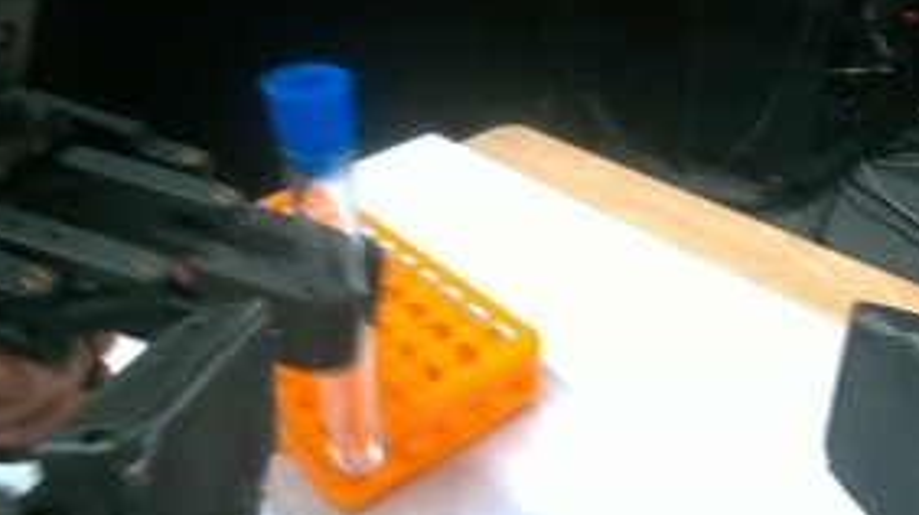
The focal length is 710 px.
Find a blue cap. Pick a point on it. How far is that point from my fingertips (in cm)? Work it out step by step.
Where the fingertips would meet: pixel (537, 344), depth ≈ 11.2 cm
Blue cap: pixel (307, 89), depth ≈ 14.2 cm
Forward = object depth − fingertip depth = 14.2 − 11.2 = 3.0 cm
Right of the fingertips ≈ -4.4 cm
Down from the fingertips ≈ -4.9 cm
Distance = √(forward² + right² + down²) = √(3.0² + (-4.4)² + (-4.9)²) = 7.2 cm
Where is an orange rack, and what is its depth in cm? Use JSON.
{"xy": [454, 347], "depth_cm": 35.0}
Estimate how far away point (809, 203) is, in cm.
171.0
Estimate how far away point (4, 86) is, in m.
0.19
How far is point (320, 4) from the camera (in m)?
1.18
